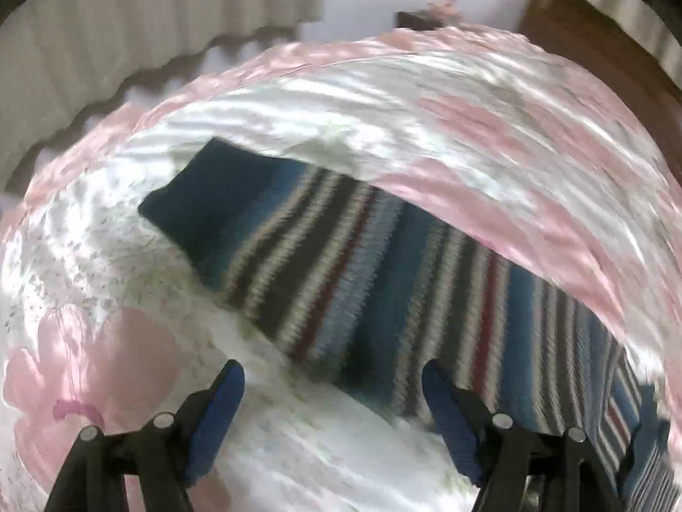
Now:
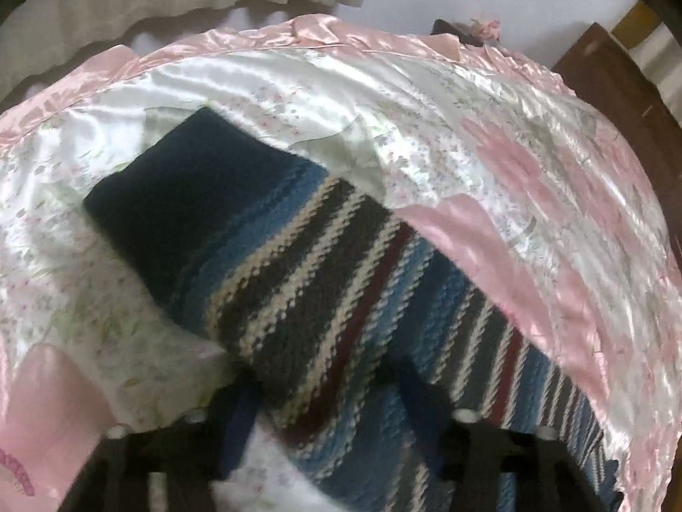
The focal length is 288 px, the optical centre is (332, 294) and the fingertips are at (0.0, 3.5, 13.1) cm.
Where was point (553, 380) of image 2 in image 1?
[545, 294]
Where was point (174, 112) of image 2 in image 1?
[191, 145]
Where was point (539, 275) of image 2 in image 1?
[515, 211]
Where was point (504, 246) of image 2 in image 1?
[470, 191]
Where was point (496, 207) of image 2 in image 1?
[459, 163]
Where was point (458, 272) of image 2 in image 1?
[427, 215]
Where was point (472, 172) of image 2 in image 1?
[433, 140]
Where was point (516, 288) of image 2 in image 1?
[488, 222]
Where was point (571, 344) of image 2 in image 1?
[563, 265]
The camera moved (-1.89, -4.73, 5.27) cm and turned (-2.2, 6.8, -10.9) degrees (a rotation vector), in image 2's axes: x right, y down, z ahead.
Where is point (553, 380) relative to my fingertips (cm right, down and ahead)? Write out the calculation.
In image 1: (545, 294)
Lens distortion: too large to triangulate
Depth by eye ≈ 18.4 cm
Right of the camera ≈ 19.0 cm
Down from the camera ≈ 7.3 cm
Offset = (right, down, depth) - fingertips = (19.0, 7.3, 18.4) - (0.0, 3.5, 13.1) = (19.0, 3.8, 5.3) cm
Would the fingertips close on that exact spot? no
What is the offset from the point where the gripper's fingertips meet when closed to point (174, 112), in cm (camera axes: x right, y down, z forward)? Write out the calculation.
In image 1: (191, 145)
Lens distortion: significant, but it mostly cancels in the depth
Corrected for the turn = (191, 145) rotated by (2.2, -6.8, 10.9) degrees = (178, 91)
Shift in y = 91 - 112 = -21 px
Pixels from centre = 91 - 294 = -203 px
Depth = (focal length * move down - pixels from centre * move ahead) / shift = (288 * (-4.73) - (-203) * 5.27) / (-21) = (-1362.24 - (-1069.81)) / (-21) = -292.43 / (-21) = 13.9 cm
Right of the camera ≈ -10.4 cm
Down from the camera ≈ -12.0 cm
Offset = (right, down, depth) - fingertips = (-10.4, -12.0, 13.9) - (0.0, 3.5, 13.1) = (-10.4, -15.5, 0.8) cm
Would the fingertips close on that exact spot? no
